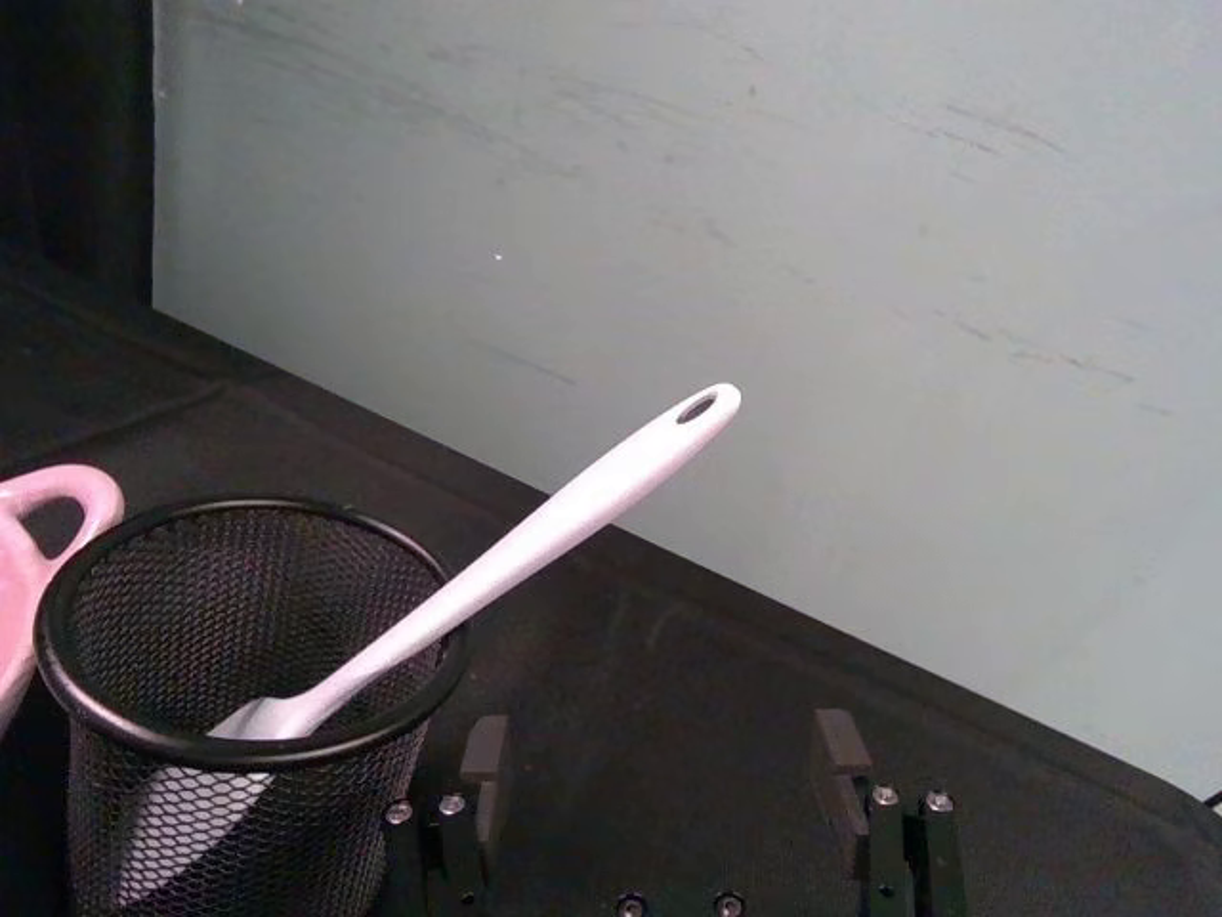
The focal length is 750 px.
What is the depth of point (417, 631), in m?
0.174
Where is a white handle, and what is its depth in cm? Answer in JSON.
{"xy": [669, 440], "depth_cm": 16.8}
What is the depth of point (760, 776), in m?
0.310
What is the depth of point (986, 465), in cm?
66.2
